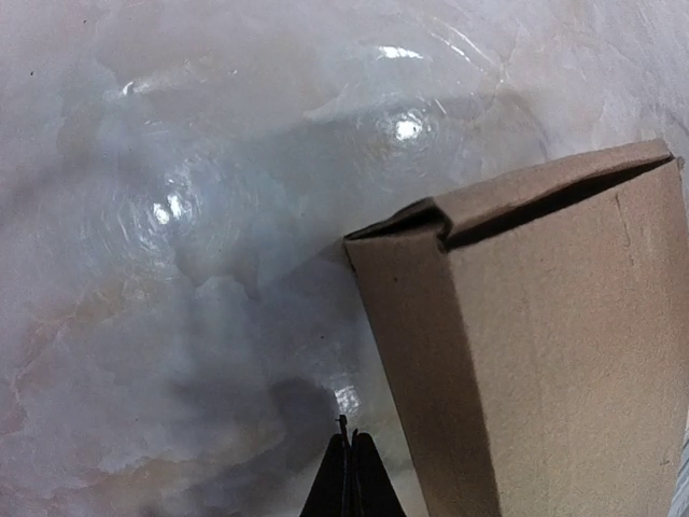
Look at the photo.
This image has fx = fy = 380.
Looking through the camera, the point at 176,404 is about 9 centimeters away.
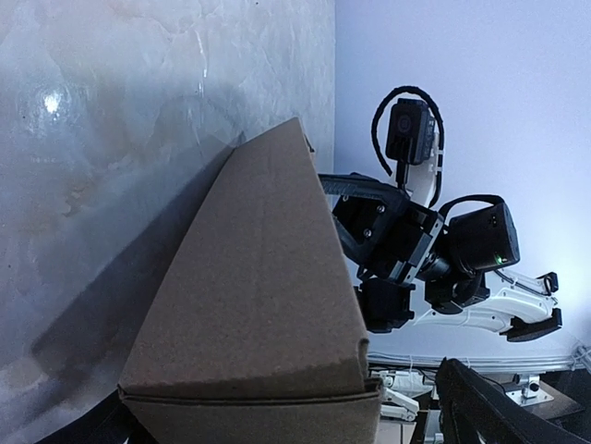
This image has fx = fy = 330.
Looking through the camera, the point at 529,23 is about 52 centimeters away.
